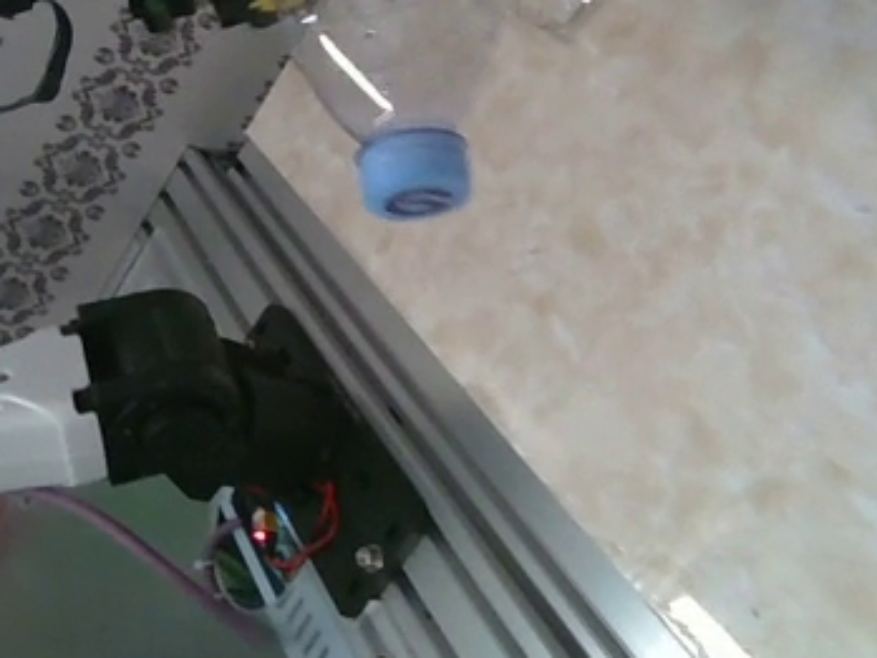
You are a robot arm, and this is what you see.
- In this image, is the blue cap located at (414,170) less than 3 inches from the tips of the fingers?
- No.
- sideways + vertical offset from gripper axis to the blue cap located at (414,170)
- Right by 0.2 inches; down by 1.7 inches.
